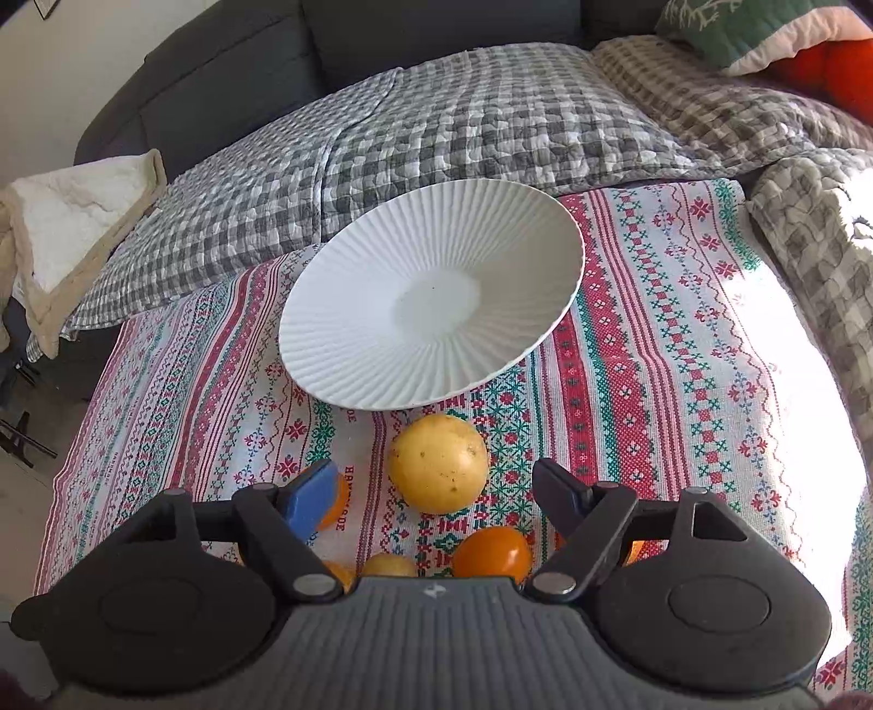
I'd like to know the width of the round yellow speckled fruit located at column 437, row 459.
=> 4.8 cm.
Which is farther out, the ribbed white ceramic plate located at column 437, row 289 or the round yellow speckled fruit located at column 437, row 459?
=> The ribbed white ceramic plate.
